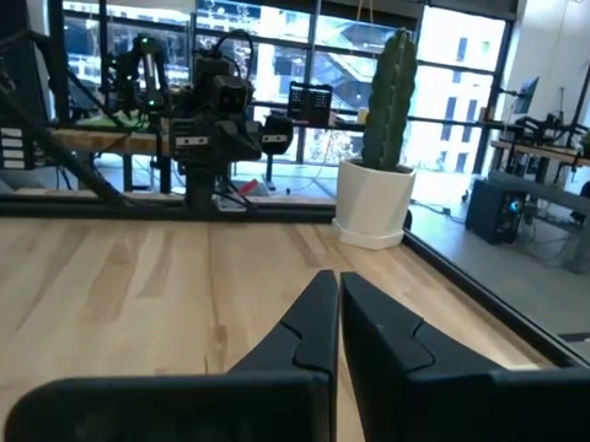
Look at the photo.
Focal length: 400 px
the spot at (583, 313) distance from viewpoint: 2.5 m
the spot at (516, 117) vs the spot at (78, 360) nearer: the spot at (78, 360)
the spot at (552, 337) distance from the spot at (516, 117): 4.7 m
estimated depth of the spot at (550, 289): 2.8 m
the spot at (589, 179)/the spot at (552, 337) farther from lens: the spot at (589, 179)
